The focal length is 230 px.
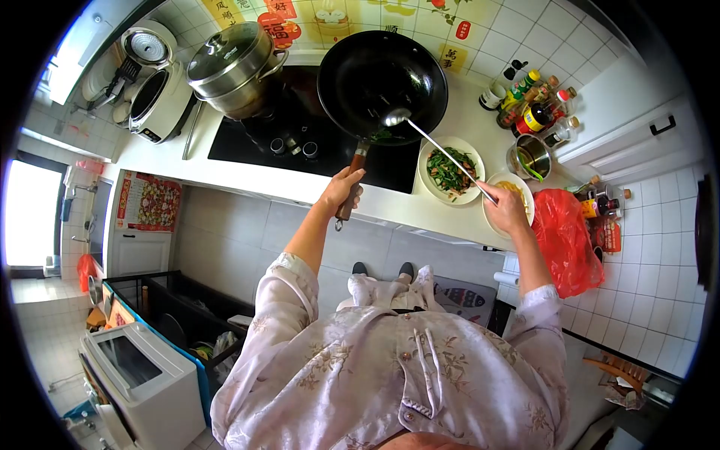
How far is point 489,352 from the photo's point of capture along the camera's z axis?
0.23 meters

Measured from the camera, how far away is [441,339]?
278 millimetres

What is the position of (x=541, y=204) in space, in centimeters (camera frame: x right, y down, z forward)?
(57.7, -9.1, 56.7)

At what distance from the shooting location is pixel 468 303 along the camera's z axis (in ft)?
4.33

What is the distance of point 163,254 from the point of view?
51.72 inches

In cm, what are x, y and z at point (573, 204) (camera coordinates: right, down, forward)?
(64.7, -8.7, 47.1)

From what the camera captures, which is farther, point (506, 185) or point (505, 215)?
point (506, 185)

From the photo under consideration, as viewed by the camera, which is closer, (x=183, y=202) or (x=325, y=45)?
(x=325, y=45)

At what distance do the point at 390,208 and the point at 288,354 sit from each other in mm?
492

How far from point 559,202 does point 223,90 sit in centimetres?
103.8

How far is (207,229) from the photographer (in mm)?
1529

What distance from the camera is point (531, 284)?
343 millimetres

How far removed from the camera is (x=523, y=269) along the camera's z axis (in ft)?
1.16

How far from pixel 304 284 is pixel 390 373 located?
0.22 metres

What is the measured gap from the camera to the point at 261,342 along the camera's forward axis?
26.5 cm

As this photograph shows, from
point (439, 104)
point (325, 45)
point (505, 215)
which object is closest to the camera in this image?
point (505, 215)

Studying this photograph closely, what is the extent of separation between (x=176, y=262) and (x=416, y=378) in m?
2.15

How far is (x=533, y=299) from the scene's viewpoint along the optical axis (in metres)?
0.32

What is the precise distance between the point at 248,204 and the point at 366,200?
1.12m

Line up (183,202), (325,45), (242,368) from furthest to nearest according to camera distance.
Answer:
1. (183,202)
2. (325,45)
3. (242,368)

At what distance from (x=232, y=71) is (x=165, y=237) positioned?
155.7cm

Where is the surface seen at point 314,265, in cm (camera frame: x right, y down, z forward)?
(-8.9, 6.2, 43.5)

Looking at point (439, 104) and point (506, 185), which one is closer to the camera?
point (439, 104)
